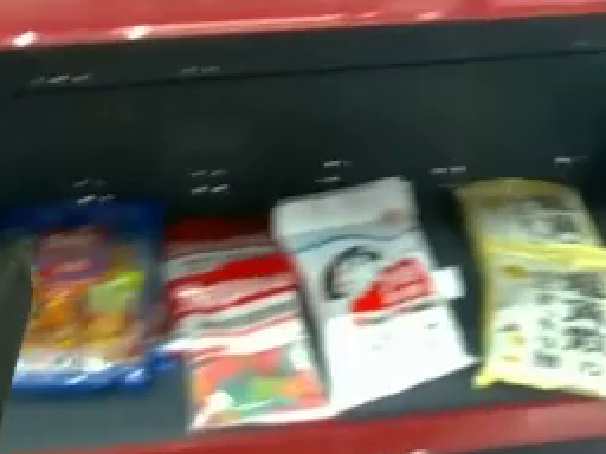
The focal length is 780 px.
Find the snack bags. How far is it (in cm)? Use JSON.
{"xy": [349, 313], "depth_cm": 71.2}
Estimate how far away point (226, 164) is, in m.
0.82
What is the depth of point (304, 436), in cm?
67.6
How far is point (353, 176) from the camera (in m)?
0.85
